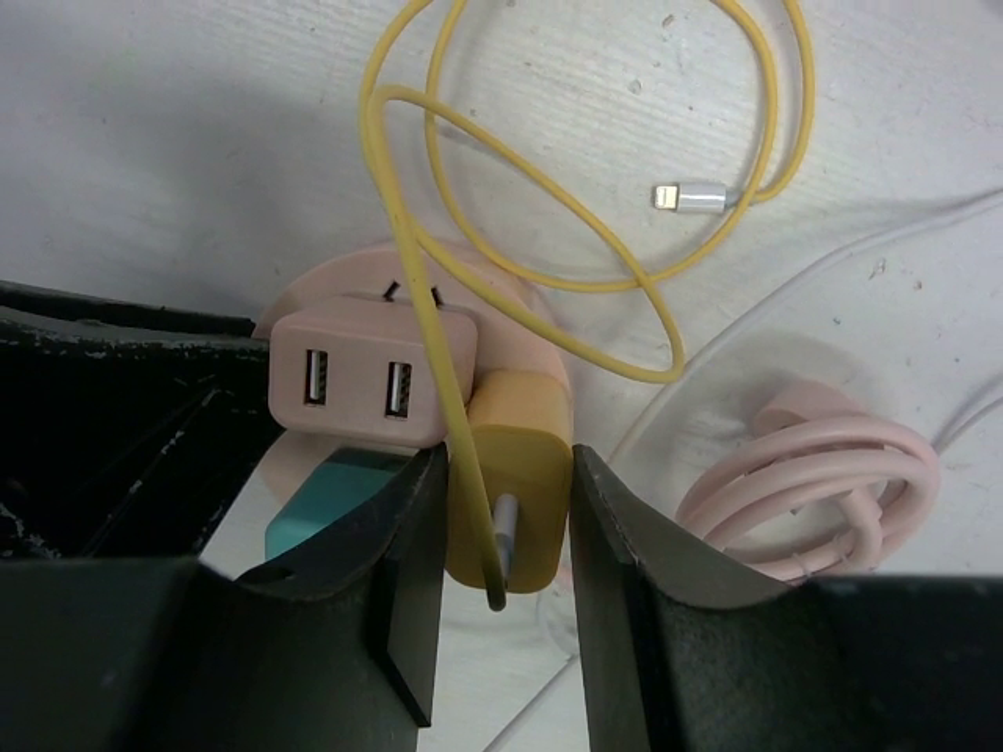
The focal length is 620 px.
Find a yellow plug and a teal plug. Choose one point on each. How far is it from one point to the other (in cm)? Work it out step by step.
Yellow plug: pixel (521, 408), depth: about 14.6 cm
Teal plug: pixel (350, 477), depth: about 16.1 cm
Gap in the image plane: about 4.8 cm
Depth gap = 16.1 - 14.6 = 1.5 cm
Distance = sqrt(gap in the image plane^2 + depth gap^2) = sqrt(4.8^2 + 1.5^2) = 5.0 cm
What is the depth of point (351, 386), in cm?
13.2
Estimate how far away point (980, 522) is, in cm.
23.0
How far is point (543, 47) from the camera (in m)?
0.174
